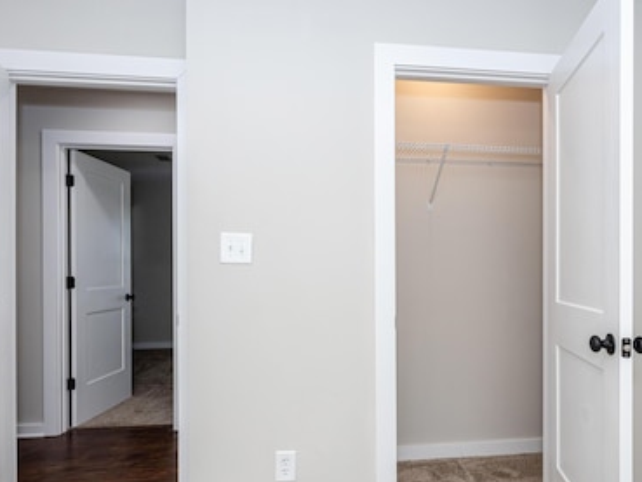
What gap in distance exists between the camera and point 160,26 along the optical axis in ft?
7.26

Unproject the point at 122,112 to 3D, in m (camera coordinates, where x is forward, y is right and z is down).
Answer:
(3.27, -1.31, -0.83)

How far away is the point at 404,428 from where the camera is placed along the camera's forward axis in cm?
254

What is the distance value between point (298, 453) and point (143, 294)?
5475mm

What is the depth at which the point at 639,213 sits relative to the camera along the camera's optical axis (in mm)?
2001

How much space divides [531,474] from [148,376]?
155 inches

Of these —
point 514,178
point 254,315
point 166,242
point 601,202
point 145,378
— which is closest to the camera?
point 601,202

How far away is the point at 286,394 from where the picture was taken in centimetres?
184

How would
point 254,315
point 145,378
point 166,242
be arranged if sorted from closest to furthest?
1. point 254,315
2. point 145,378
3. point 166,242

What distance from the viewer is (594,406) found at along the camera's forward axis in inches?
55.5

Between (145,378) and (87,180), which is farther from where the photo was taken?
(145,378)

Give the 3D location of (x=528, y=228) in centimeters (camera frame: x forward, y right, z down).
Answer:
(266, 125, -6)

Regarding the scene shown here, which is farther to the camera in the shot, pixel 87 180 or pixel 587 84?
pixel 87 180

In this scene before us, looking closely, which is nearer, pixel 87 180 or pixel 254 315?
pixel 254 315

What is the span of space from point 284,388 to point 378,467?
52cm

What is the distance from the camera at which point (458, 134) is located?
2713mm

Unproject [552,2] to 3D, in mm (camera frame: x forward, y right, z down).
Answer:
(2062, 1035, -1043)

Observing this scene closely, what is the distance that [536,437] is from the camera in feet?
8.36

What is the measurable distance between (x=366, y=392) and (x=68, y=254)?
2.57 m

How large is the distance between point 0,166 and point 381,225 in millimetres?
1601

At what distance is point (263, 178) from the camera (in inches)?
75.2

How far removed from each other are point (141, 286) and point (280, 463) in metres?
5.47

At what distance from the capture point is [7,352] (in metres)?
2.03
